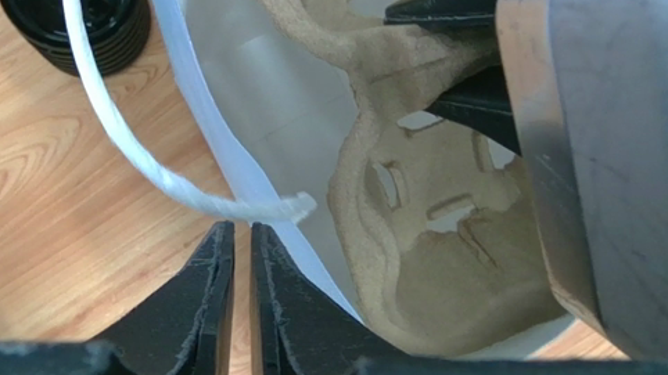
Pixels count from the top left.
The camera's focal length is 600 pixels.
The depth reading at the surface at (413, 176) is 23.2 centimeters.
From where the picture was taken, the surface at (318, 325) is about 8.6 centimeters away.
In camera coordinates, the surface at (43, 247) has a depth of 41.9 centimeters.
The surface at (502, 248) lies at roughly 23.1 centimeters from the camera.
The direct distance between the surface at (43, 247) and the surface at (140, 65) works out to 15.6 centimeters.
